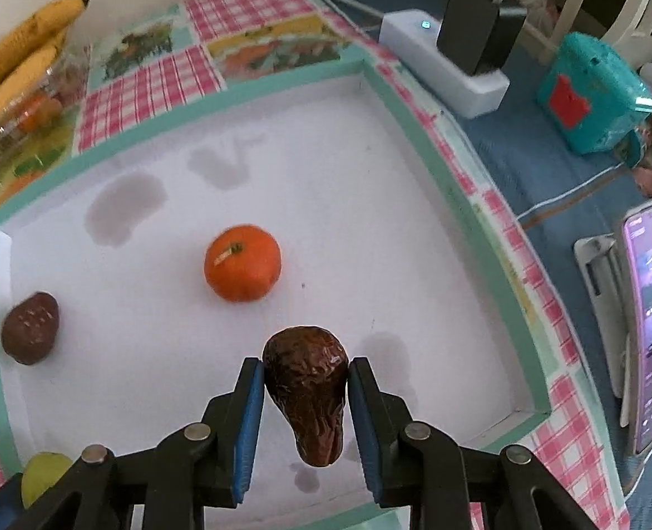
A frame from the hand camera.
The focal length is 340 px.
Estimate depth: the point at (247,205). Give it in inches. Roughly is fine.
7 inches
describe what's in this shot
A black two-finger gripper holds a wrinkled brown item over a white tray with a green rim, with a small orange citrus fruit and another brown wrinkled item in the tray.
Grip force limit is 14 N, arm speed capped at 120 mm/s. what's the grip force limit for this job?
14 N
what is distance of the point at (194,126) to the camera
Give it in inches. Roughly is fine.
7 inches
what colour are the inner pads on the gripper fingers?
Blue
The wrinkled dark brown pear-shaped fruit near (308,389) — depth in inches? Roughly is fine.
4 inches
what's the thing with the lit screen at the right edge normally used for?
Calls, messages and apps
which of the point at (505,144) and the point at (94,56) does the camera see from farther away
The point at (94,56)
